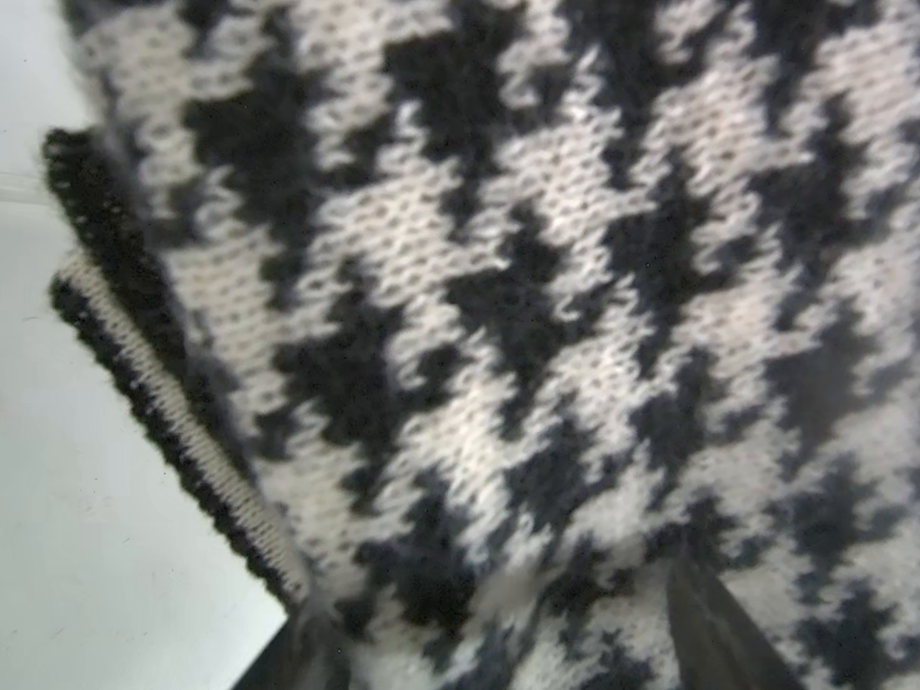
- the black-and-white houndstooth knitted scarf left-right relation to gripper: right
- Image vertical correction to aim the gripper at the black-and-white houndstooth knitted scarf: up
